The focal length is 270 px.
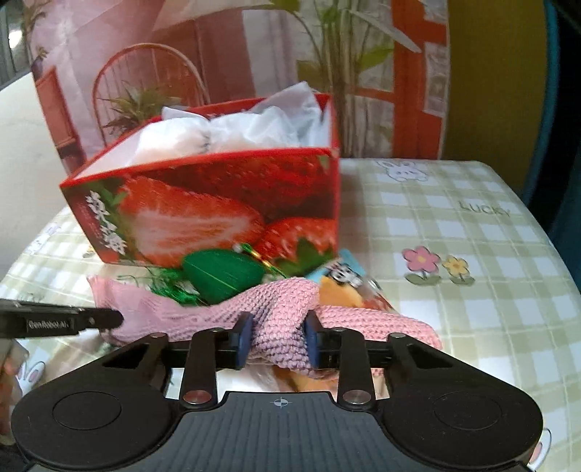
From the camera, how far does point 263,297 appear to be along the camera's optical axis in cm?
14.1

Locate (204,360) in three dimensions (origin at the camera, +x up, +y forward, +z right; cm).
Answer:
(-3.1, 7.2, -2.2)

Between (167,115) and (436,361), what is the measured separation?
440 mm

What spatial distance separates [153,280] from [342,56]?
48.0cm

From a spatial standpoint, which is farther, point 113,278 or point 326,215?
point 113,278

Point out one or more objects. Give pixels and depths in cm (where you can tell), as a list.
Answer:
- snack packet (345, 287)
- tablecloth (472, 254): 24.5 cm
- pink knitted cloth (280, 312): 12.8 cm
- strawberry box (218, 211): 22.0 cm

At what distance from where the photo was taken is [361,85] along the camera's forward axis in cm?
42.0

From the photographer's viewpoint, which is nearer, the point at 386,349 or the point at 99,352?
the point at 386,349

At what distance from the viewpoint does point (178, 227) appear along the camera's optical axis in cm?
24.0

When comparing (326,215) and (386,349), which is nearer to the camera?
(386,349)

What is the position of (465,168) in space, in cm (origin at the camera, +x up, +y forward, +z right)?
(15.8, 39.6, 34.4)

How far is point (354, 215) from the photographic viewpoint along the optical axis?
0.322m

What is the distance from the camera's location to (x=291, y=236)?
0.745ft

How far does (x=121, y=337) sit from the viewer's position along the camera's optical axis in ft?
0.644

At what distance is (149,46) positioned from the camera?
434 millimetres

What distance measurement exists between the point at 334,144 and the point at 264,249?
11.0 cm

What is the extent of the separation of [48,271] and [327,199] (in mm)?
436

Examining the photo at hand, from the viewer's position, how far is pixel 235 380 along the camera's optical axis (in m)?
0.189
